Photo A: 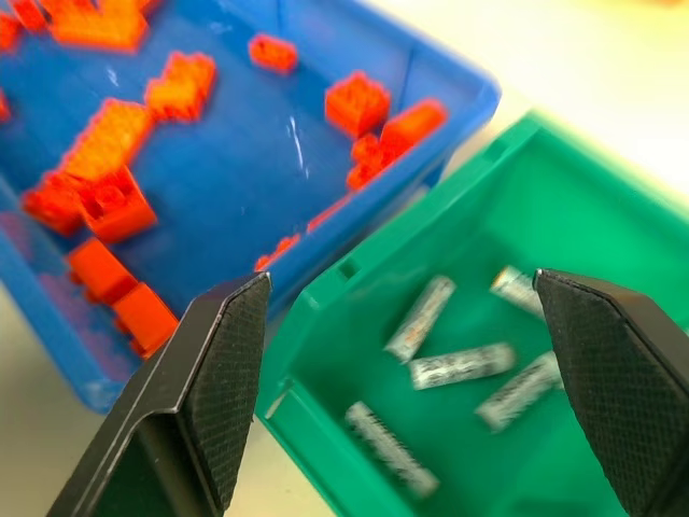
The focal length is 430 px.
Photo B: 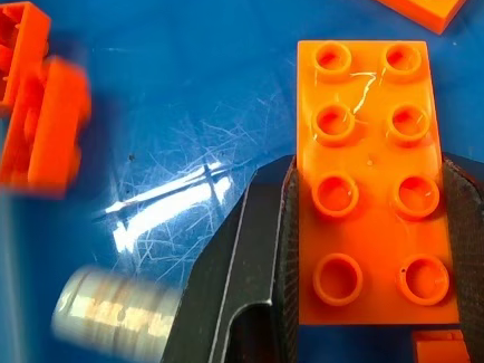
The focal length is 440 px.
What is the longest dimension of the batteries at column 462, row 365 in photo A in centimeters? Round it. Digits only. 5
